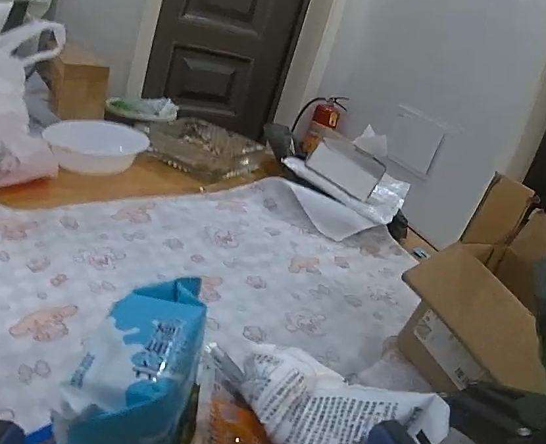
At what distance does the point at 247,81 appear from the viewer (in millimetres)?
2283

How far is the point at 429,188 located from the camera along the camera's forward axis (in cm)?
184.7

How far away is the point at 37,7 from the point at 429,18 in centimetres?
172.8

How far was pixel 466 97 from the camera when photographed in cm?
165.4

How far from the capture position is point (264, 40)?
86.38 inches

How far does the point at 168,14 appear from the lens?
1.801 m

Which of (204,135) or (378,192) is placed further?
(378,192)

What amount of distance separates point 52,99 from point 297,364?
1.099m

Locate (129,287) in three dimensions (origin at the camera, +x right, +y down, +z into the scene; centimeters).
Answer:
(-11.3, 5.0, 30.1)

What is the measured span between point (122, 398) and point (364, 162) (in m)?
0.481

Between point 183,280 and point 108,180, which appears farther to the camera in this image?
point 108,180

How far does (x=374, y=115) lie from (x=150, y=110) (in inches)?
47.38

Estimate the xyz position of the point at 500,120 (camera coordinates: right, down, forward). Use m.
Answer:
(1.004, -0.485, 1.531)

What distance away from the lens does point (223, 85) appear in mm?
2213

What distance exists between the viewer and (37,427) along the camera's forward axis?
17.0cm

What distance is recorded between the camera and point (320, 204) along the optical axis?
52.5cm

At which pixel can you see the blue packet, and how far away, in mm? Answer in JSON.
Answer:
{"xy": [133, 394], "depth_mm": 124}
